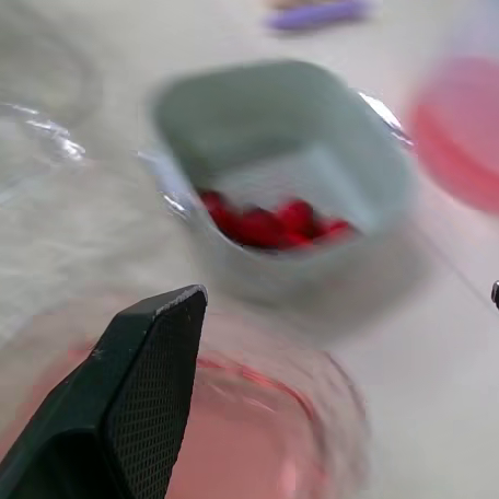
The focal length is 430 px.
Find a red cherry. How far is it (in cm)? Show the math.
Pixel: (297, 216)
Opposite edges: (288, 202), (309, 234)
Size in the image = √((309 - 288)² + (234 - 202)²) = 38 px
Actual size ≈ 2.8 cm
Distance = focal length · actual size / size in the image = 430 · 2.8 / 38 = 31.7 cm
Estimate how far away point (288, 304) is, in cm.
26.9
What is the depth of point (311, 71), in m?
0.310
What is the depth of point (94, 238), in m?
0.257
